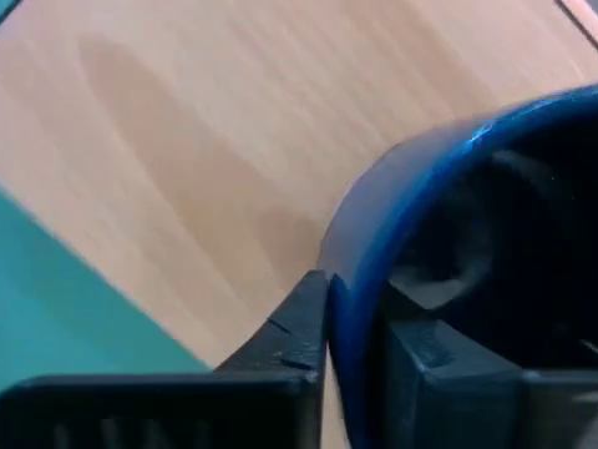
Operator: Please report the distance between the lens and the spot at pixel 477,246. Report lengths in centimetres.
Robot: The depth is 15.5 centimetres.
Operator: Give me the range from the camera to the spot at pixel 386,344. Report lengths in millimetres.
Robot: Depth: 77 millimetres.
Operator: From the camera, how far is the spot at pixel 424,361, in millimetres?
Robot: That's 62 millimetres.
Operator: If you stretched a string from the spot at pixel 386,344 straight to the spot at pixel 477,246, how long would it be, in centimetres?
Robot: My estimate is 9.6 centimetres.
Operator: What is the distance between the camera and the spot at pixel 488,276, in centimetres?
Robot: The spot at pixel 488,276 sits about 15.6 centimetres away.
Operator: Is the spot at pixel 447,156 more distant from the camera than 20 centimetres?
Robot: No
